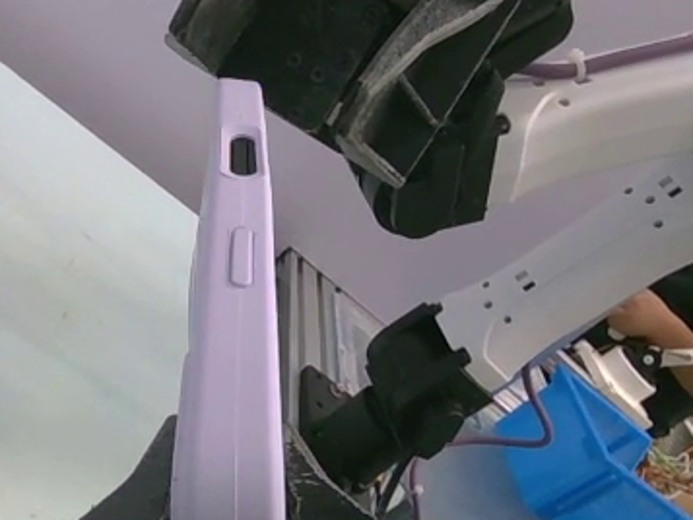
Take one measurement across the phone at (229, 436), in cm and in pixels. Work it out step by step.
Actual size ~ 1.3 cm
Edge pixels: (177, 436), (282, 436)
Size in the image = 282 - 177 = 105 px
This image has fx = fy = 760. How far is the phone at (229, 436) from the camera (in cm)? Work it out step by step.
Depth = focal length * actual size / size in the image = 760 * 1.3 / 105 = 9.4 cm
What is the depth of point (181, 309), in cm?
62.6
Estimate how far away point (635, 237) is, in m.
0.476
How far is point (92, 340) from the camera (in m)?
0.519
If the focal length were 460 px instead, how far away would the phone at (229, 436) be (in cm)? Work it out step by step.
Depth = focal length * actual size / size in the image = 460 * 1.3 / 105 = 5.7 cm
